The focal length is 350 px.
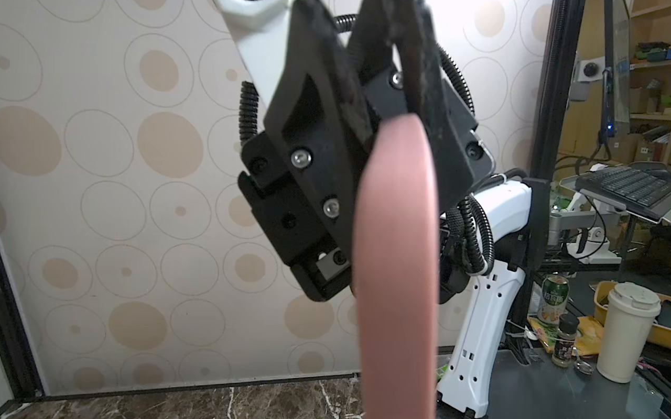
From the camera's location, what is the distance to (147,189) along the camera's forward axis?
706mm

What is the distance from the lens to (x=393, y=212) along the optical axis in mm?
50

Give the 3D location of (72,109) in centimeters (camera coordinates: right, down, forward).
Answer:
(-42.0, -15.0, 67.5)

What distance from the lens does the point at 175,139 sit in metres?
0.683

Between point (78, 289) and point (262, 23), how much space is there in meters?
0.770

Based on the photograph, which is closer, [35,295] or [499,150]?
[499,150]

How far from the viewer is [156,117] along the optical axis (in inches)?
26.56

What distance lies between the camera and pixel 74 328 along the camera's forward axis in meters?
0.776

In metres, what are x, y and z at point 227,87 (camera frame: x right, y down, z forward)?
(-0.175, -0.191, 0.660)

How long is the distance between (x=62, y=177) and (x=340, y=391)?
609mm

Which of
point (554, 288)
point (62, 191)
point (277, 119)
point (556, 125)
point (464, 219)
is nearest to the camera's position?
point (277, 119)

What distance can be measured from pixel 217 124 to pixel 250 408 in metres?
0.483

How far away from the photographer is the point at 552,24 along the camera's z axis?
0.615 meters

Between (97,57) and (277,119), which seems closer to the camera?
(277,119)

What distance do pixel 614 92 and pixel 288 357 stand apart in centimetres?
76.7

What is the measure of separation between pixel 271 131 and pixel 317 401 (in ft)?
2.108

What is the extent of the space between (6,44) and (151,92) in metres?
0.203

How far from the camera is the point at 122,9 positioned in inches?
25.03

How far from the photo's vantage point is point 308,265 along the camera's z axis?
0.528 ft

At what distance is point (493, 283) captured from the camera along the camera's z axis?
439 millimetres

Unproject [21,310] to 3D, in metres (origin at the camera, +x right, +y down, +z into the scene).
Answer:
(-0.579, 0.183, 0.764)

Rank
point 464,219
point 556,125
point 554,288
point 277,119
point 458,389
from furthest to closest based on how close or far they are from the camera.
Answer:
point 554,288 > point 556,125 > point 458,389 > point 464,219 > point 277,119

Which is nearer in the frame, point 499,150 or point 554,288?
point 499,150
